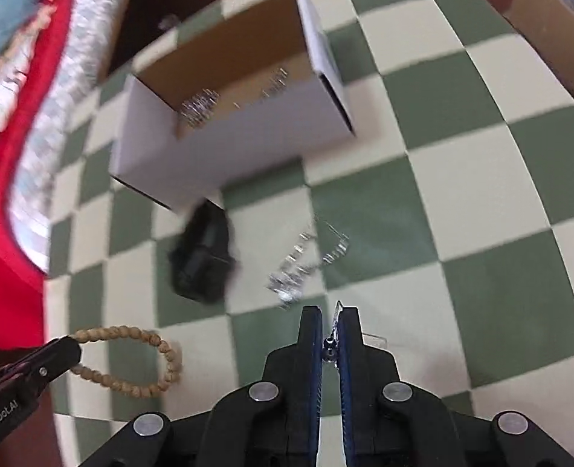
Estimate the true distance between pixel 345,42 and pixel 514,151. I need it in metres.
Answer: 0.173 metres
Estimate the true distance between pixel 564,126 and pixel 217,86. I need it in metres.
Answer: 0.297 metres
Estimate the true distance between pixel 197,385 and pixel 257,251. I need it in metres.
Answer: 0.108 metres
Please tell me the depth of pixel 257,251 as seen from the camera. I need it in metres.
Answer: 0.262 metres
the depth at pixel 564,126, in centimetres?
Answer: 18.8 centimetres
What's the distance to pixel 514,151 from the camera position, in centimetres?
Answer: 20.1 centimetres
